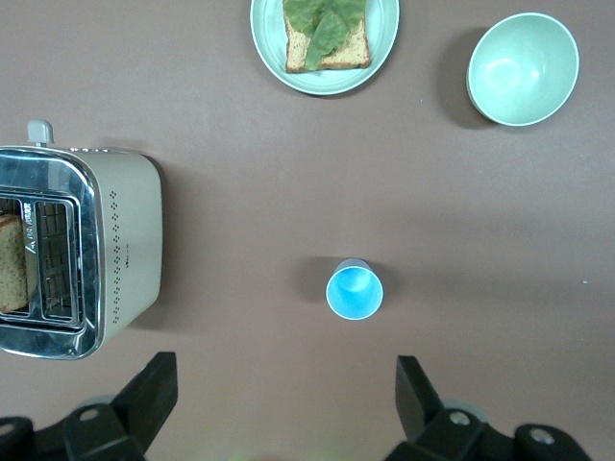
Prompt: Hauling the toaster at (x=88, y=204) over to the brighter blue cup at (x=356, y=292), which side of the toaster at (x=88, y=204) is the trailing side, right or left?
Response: left

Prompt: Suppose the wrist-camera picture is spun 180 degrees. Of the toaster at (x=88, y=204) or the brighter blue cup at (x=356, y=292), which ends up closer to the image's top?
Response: the brighter blue cup

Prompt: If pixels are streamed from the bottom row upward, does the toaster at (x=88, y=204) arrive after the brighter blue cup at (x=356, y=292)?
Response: yes

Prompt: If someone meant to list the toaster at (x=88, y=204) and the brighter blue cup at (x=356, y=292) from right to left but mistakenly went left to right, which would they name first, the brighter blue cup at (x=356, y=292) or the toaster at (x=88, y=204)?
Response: the toaster

